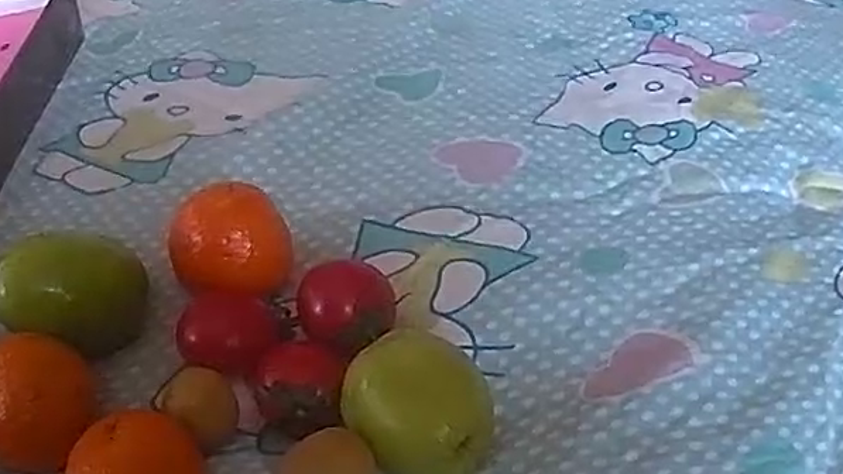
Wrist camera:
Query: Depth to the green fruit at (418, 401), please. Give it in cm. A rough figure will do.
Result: 23
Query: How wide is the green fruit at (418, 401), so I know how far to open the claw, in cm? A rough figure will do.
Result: 4
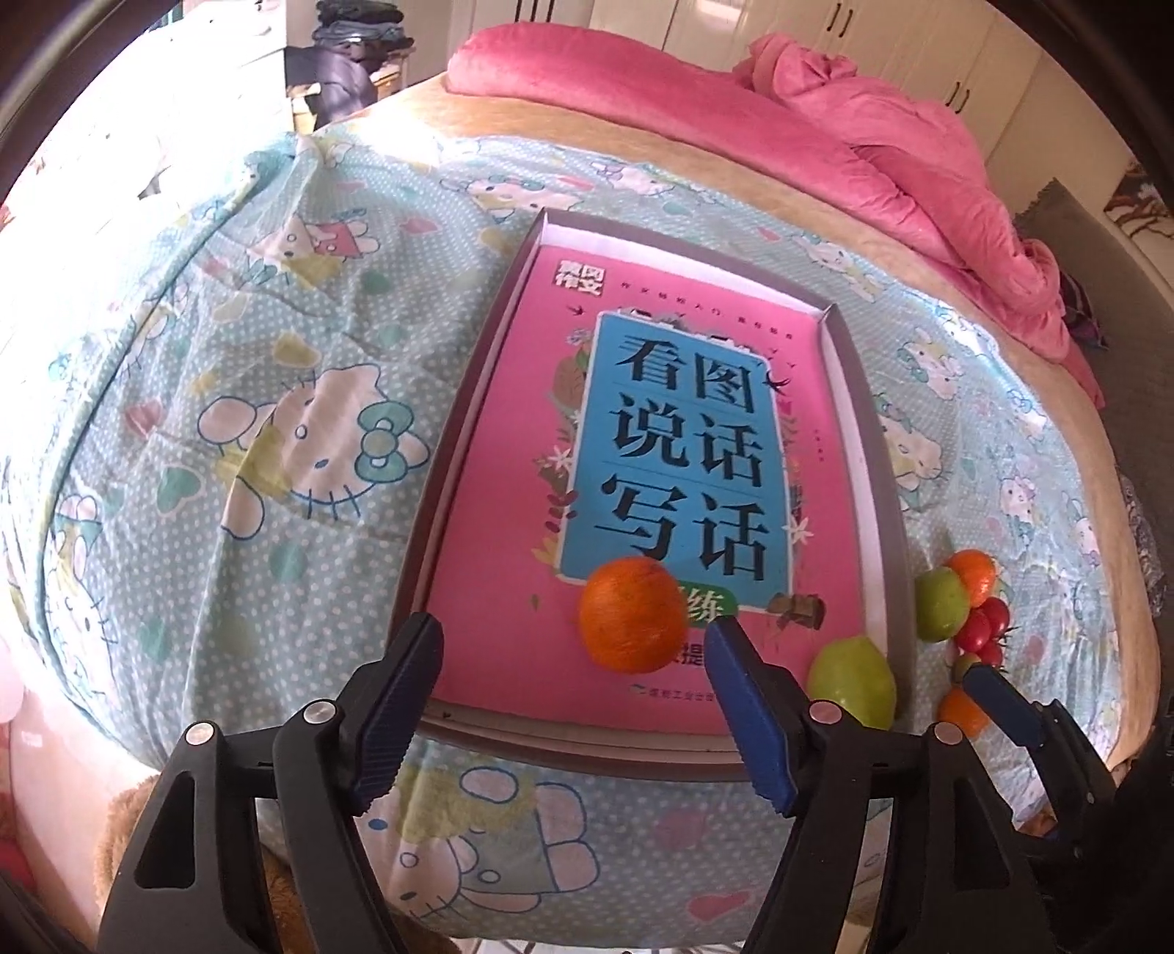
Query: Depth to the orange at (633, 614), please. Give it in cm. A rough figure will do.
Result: 15
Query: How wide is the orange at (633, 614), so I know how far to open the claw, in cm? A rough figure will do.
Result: 4
